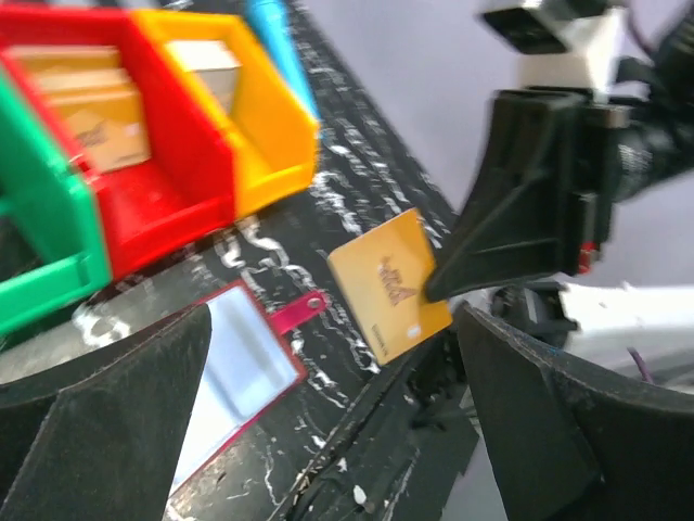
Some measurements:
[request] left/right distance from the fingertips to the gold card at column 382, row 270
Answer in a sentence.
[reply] The off-center distance of the gold card at column 382, row 270 from the gripper centerline is 2.5 centimetres to the right.
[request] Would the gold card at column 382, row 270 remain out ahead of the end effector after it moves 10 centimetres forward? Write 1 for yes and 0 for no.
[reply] 0
